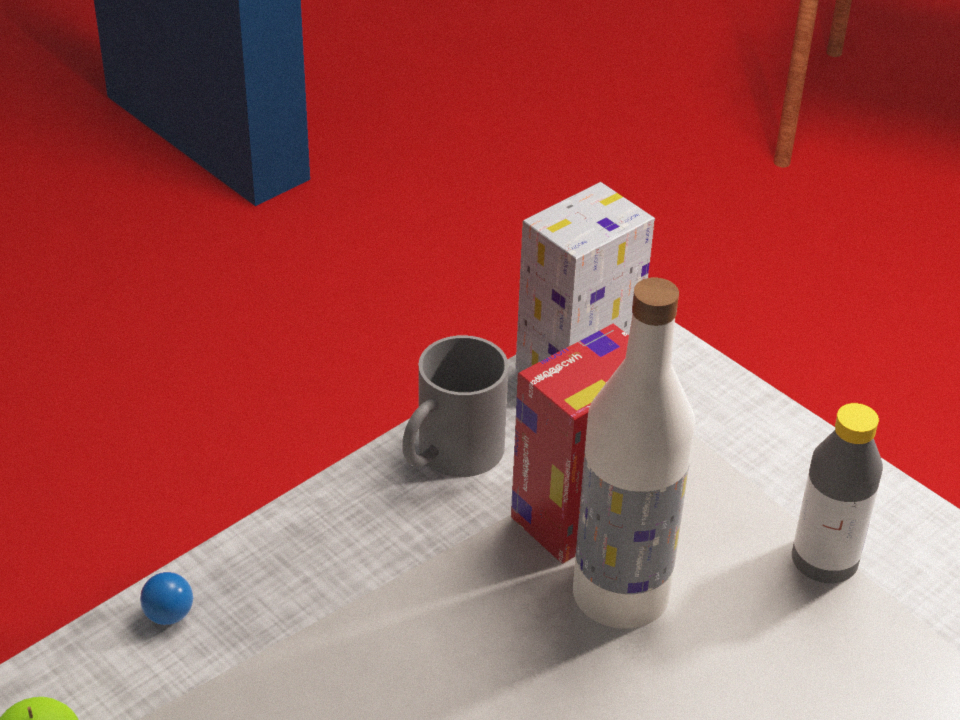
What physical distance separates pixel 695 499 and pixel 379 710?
332 millimetres

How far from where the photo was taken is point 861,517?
1292 mm

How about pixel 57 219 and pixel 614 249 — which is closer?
pixel 614 249

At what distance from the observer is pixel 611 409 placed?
3.864ft

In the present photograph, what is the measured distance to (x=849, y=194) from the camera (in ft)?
9.09

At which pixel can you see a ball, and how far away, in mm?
[166,598], 1269 mm

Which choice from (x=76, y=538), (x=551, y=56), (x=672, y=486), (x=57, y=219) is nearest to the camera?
(x=672, y=486)

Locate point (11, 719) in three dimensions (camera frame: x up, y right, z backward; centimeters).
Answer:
(-24.5, -31.9, -115.6)

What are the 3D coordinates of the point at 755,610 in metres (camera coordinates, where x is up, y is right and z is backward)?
(-0.194, 0.213, -1.315)

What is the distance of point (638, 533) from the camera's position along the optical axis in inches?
48.35

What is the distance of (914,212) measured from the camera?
273.8 centimetres

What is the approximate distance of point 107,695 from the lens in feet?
4.08

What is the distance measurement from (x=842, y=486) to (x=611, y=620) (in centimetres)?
20.1

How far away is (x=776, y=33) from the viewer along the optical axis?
10.329ft

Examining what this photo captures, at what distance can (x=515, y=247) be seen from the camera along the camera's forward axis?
2.65 meters

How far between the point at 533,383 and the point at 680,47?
76.91 inches

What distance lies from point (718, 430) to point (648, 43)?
5.792ft

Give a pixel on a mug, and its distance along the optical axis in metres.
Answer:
[459,418], 1.376 metres

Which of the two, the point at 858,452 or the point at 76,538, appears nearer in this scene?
the point at 858,452
